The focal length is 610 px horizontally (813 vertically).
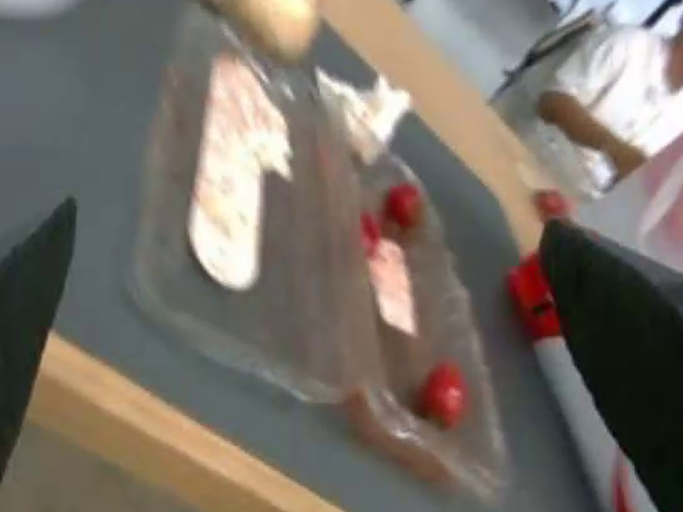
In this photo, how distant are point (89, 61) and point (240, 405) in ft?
0.47

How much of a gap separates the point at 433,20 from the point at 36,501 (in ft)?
9.59

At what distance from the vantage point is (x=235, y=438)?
23.7cm

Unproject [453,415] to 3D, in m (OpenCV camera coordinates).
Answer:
(0.056, 0.061, 0.321)

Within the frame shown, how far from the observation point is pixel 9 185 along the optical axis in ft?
0.69

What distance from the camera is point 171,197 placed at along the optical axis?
0.28 m

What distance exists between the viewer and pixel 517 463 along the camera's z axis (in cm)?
40.9

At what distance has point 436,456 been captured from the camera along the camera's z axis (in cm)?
29.2

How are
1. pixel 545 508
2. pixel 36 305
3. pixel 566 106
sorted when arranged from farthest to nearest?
pixel 566 106
pixel 545 508
pixel 36 305

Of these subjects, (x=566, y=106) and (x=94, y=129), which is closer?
(x=94, y=129)

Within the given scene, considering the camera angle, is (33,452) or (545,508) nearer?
(545,508)

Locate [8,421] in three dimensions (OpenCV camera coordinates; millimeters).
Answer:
(-54, 20, 92)

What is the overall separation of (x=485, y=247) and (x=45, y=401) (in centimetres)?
45.3

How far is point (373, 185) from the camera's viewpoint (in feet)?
1.43

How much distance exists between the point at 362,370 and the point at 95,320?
125 millimetres

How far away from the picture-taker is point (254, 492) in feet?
0.77

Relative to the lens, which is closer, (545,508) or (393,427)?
(393,427)

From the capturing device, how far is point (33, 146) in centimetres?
22.6

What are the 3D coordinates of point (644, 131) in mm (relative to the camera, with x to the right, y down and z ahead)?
(1042, -326, 2257)

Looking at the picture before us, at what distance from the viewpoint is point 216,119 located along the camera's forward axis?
1.005ft

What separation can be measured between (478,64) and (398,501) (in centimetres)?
344.1

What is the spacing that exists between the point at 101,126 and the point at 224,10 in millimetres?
144

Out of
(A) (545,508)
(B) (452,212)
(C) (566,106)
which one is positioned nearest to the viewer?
(A) (545,508)
